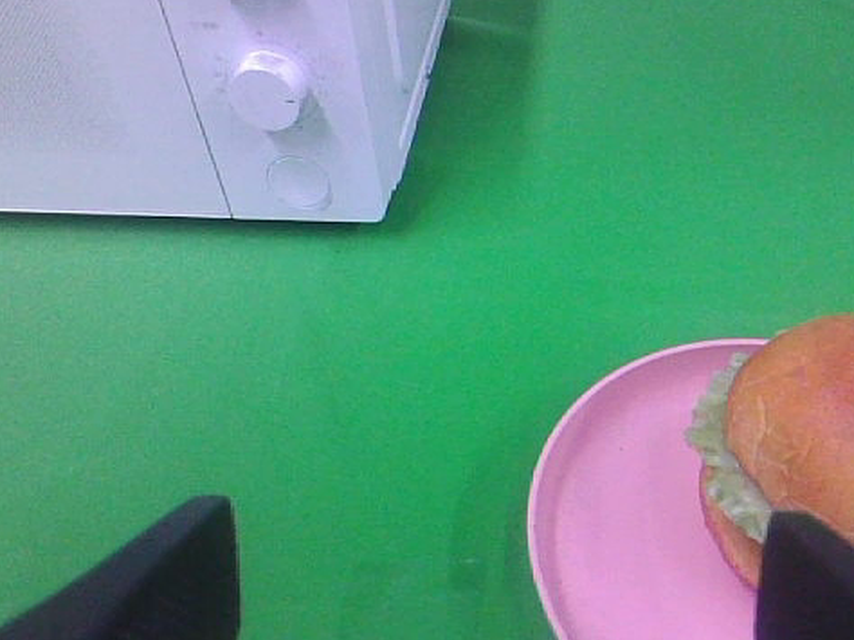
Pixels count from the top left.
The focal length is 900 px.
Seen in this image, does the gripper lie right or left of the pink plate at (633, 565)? Left.
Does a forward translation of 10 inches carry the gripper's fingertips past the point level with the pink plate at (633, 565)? Yes.
